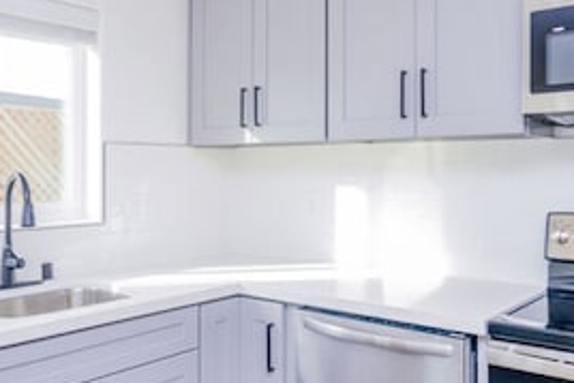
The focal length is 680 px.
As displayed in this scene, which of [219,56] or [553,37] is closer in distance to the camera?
[553,37]

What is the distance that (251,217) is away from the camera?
3223 millimetres

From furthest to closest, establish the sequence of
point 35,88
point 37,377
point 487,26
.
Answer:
point 35,88 → point 487,26 → point 37,377

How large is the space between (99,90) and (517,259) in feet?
5.65

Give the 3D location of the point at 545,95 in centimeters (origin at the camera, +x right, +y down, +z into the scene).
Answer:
(76, -29, 203)

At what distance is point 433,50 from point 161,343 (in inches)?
52.2

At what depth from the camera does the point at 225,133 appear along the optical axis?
9.61 feet

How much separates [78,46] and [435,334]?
69.3 inches

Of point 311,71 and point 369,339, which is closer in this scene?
point 369,339

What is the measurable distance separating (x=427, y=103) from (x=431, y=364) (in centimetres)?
86

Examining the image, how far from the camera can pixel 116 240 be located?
279 cm

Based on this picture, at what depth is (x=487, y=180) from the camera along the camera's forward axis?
99.3 inches

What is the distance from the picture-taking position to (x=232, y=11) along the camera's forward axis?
114 inches

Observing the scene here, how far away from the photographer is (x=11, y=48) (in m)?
2.48

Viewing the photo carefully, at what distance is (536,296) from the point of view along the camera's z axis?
7.14ft

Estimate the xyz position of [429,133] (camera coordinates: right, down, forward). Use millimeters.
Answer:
(480, -201, 2315)

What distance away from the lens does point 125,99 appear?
9.20 feet

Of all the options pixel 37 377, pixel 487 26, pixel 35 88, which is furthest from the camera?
pixel 35 88

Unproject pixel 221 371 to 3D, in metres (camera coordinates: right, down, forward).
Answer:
(-0.24, 0.63, 2.44)

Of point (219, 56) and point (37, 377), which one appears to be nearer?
point (37, 377)

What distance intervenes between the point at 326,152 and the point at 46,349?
151 cm

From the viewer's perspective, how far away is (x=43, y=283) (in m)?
2.40

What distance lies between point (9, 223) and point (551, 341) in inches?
68.7
